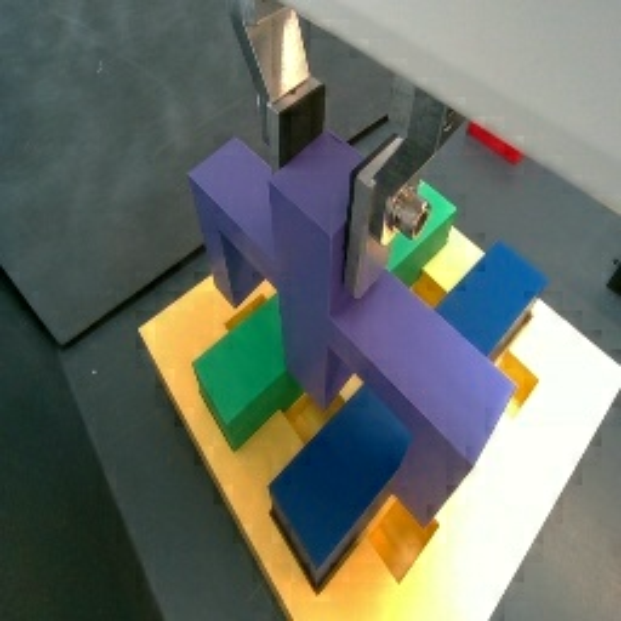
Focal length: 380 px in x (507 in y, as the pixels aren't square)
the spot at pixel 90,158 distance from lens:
31.7 centimeters
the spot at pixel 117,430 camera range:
28.3 centimeters
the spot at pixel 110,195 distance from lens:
32.4 centimeters
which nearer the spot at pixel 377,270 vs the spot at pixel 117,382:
The spot at pixel 377,270
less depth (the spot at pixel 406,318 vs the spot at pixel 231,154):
The spot at pixel 406,318
